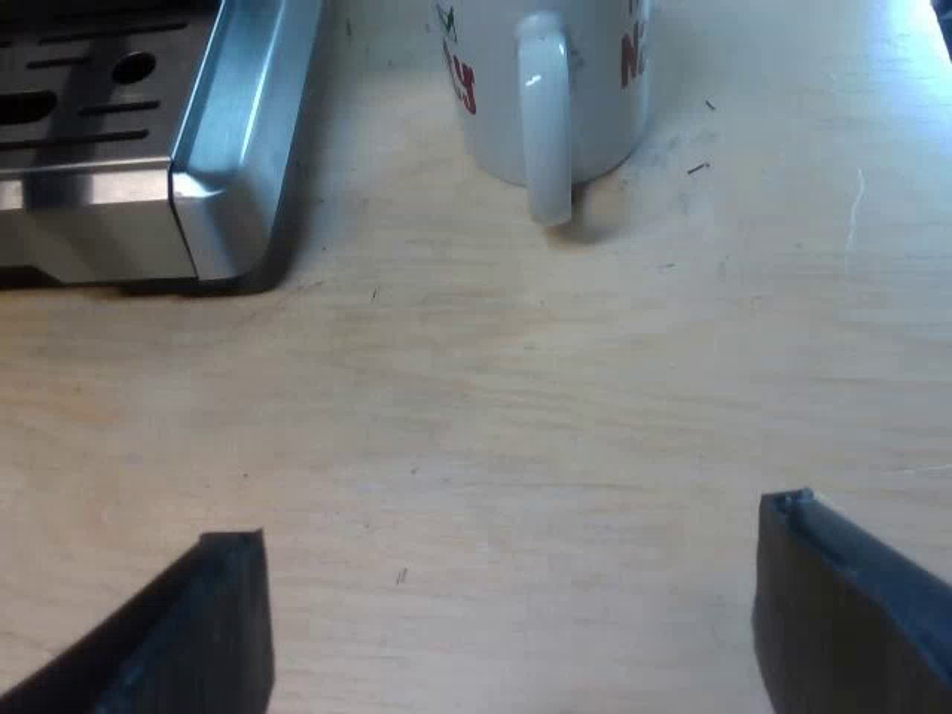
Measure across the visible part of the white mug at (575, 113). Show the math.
Actual size ≈ 7.6 cm
Edge pixels: (460, 113), (646, 113)
Size in pixels = 646 − 460 = 186 px
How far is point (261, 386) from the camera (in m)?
0.341
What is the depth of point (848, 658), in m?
0.088
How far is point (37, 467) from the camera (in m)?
0.335
